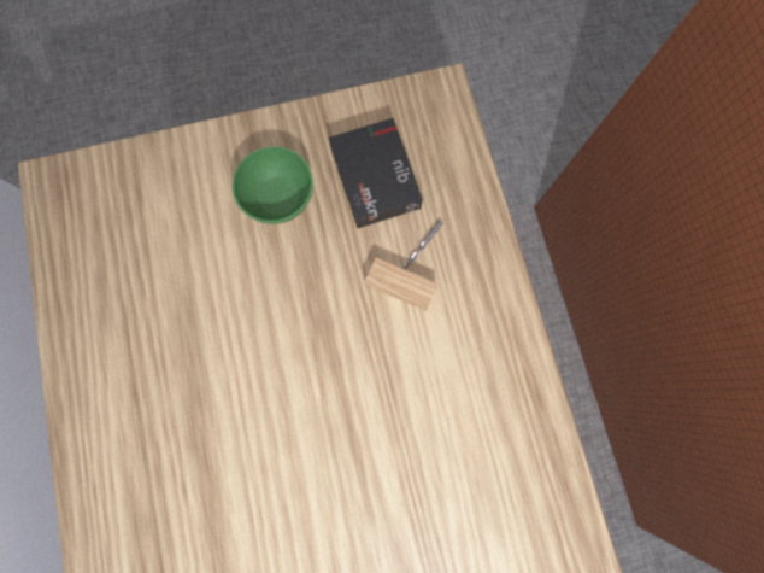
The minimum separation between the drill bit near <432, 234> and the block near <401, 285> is 0.2 inches.
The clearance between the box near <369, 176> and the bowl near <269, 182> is 1.3 inches.
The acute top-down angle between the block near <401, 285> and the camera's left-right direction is 24°.
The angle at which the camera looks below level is 78°.
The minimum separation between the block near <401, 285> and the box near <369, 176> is 2.0 inches.
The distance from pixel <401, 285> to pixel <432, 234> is 3.3 inches.
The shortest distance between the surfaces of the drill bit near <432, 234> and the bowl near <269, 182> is 5.5 inches.
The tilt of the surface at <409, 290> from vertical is 89°.
